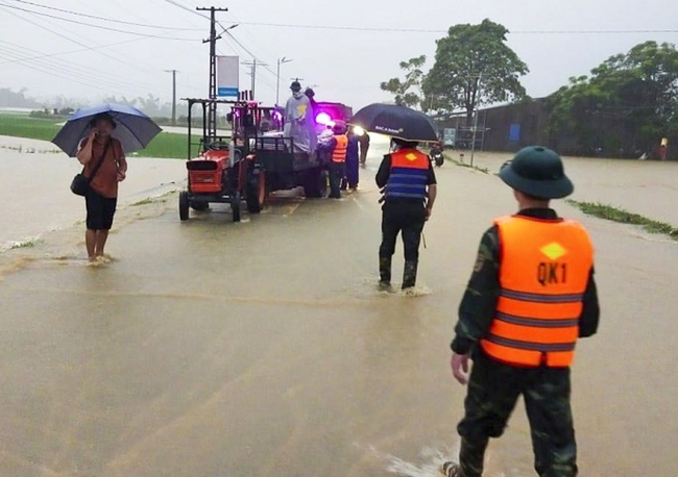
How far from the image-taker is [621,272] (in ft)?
29.8

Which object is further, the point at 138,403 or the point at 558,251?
the point at 138,403

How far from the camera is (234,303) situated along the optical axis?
6664mm

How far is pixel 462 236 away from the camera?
1141 cm

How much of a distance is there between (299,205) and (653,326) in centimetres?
942

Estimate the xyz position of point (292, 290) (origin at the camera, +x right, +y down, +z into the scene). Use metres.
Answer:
(-0.49, 0.55, 7.31)

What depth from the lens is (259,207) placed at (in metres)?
13.1

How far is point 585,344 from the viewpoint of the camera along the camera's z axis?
19.0 feet

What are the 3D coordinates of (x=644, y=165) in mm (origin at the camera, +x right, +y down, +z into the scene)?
(19118, -4608, 42985)

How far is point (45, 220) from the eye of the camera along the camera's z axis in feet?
43.8

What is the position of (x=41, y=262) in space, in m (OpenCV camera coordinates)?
(-3.54, 0.29, 8.16)

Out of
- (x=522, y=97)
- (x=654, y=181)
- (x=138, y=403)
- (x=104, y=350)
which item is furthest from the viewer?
(x=522, y=97)

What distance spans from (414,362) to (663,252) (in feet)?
24.1

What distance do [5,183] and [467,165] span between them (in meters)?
22.0

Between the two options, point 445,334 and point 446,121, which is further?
point 446,121

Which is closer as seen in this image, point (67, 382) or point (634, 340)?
point (67, 382)

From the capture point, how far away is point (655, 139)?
165 ft

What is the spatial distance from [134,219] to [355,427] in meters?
9.09

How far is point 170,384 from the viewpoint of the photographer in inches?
181

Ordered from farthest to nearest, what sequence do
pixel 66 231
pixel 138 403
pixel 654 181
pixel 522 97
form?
pixel 522 97 > pixel 654 181 > pixel 66 231 > pixel 138 403

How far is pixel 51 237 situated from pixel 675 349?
27.2ft

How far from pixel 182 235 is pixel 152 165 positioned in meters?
20.1

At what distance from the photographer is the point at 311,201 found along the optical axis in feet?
52.0
